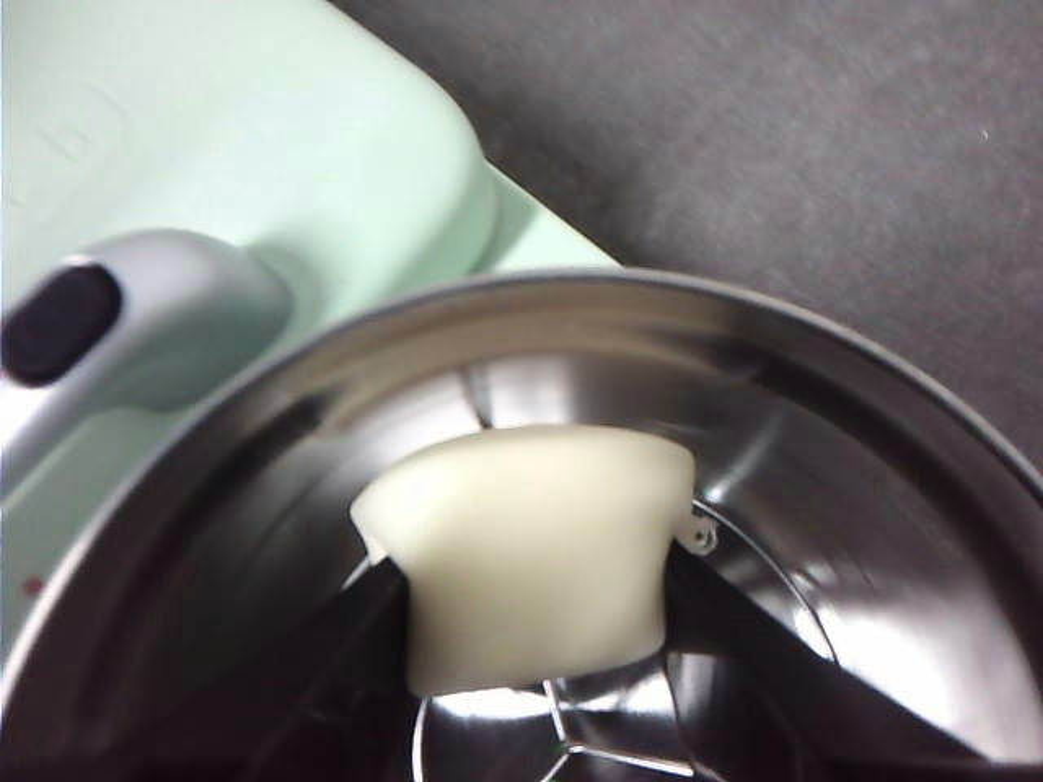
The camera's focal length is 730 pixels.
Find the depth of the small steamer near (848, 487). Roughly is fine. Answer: 108 millimeters
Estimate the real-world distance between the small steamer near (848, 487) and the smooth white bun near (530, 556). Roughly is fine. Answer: 48 millimeters
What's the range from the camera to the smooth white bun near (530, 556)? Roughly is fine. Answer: 98 millimeters
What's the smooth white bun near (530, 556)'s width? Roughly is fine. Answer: 44 millimeters
